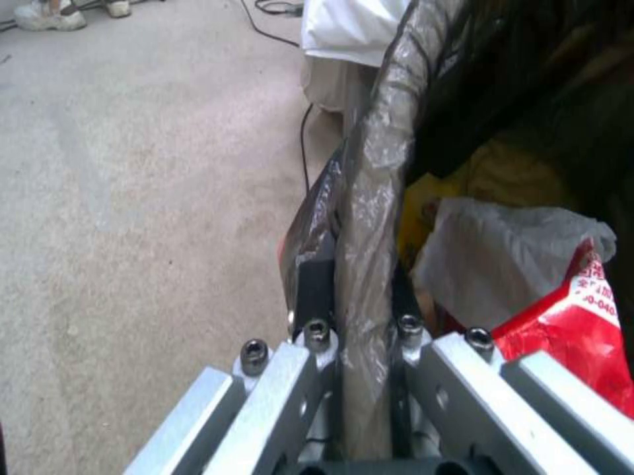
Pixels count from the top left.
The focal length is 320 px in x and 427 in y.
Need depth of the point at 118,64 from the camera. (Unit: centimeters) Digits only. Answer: 103
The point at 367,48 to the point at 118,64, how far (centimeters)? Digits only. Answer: 88
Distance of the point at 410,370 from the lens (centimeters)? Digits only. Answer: 10
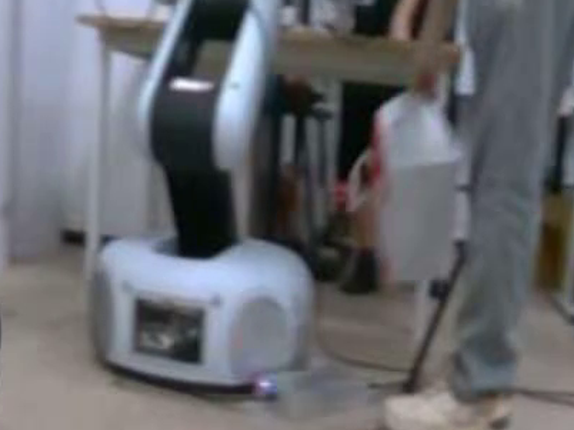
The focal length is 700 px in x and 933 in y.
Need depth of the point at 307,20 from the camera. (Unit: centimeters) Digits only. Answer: 206
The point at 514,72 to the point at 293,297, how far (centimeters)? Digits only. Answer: 56
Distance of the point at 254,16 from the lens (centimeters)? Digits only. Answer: 160
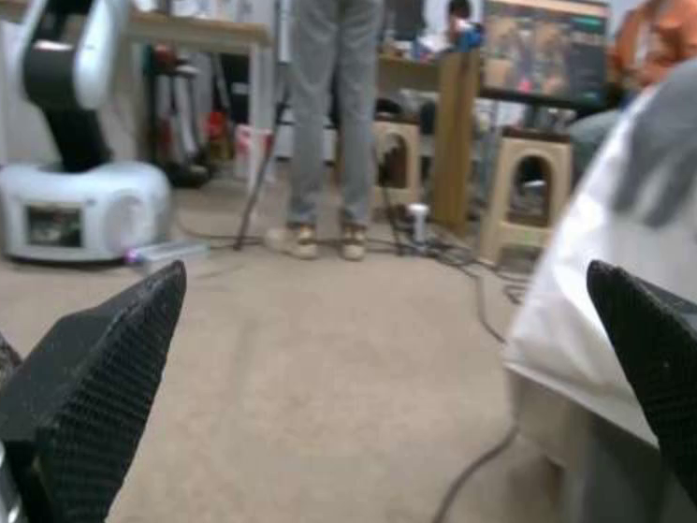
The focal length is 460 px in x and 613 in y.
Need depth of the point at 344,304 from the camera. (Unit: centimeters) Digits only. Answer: 133
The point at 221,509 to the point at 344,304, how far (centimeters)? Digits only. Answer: 74
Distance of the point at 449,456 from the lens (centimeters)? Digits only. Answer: 78
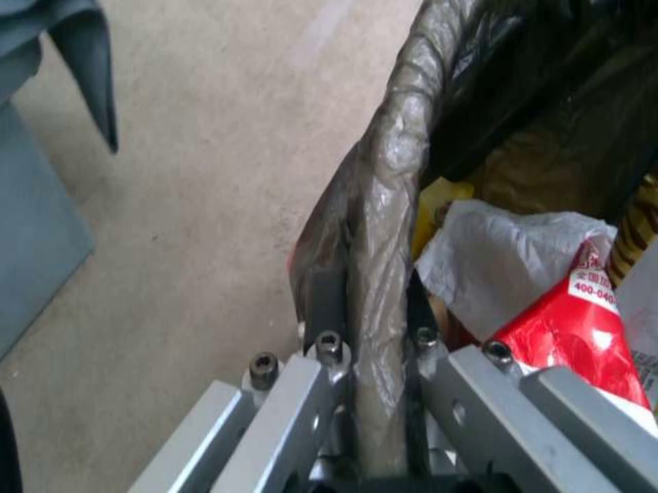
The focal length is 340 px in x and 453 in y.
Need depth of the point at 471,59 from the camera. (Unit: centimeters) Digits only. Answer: 16
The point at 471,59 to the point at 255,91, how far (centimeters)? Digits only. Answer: 46
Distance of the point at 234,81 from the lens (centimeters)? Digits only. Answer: 55
